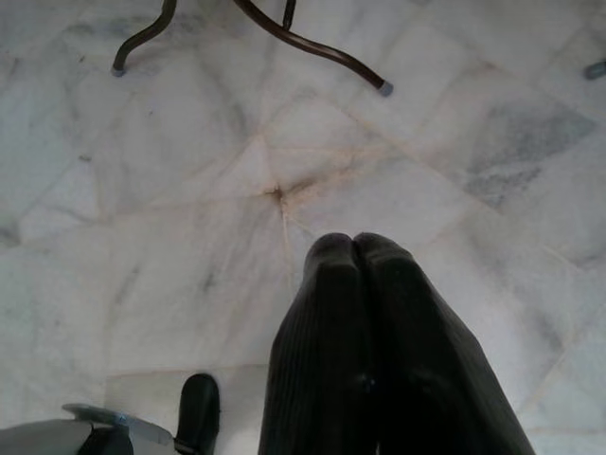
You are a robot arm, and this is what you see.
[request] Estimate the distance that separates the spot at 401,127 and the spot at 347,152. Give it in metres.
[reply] About 0.119 m
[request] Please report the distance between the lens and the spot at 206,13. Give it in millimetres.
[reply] About 911 mm
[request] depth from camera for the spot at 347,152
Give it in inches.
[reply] About 30.0 in
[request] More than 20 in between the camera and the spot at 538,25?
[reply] Yes
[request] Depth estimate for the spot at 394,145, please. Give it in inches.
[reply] About 29.6 in
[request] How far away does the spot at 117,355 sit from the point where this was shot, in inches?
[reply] About 29.1 in
